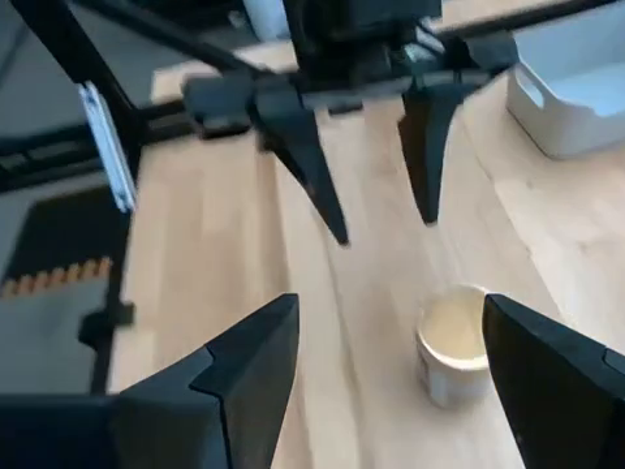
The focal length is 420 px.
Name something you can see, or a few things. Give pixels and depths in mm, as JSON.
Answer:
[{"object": "tub", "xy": [456, 341], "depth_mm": 251}]

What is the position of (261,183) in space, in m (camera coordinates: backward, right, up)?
(-0.523, -0.061, 0.063)

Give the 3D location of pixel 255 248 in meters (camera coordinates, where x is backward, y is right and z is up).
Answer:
(-0.467, -0.060, -0.015)

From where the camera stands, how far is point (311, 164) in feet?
0.723

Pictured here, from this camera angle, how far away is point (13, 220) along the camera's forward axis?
6.268 ft

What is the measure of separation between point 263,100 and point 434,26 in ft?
1.736

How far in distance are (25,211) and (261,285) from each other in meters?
1.911

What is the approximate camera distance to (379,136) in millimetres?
527

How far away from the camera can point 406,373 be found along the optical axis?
1.157ft

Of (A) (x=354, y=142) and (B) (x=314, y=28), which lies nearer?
(B) (x=314, y=28)

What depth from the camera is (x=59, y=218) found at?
1842 mm

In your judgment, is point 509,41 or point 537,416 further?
point 509,41

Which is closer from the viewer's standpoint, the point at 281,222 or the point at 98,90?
the point at 281,222

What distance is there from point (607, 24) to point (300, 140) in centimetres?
47.8

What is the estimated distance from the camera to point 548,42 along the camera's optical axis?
0.468 m

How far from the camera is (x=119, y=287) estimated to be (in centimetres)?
47.7

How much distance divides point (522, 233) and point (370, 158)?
0.646 ft

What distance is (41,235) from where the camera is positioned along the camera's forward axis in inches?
71.16
